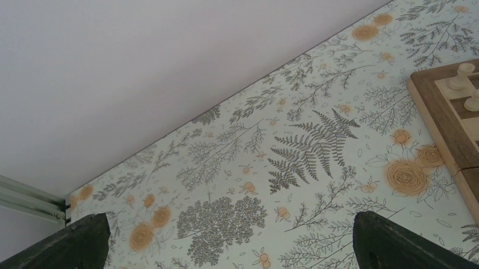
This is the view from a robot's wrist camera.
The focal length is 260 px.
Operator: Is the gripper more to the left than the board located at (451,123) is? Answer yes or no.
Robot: Yes.
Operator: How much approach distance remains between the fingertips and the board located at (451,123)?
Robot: Approx. 20.7 cm.
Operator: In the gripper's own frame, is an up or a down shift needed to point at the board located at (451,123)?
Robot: Down.
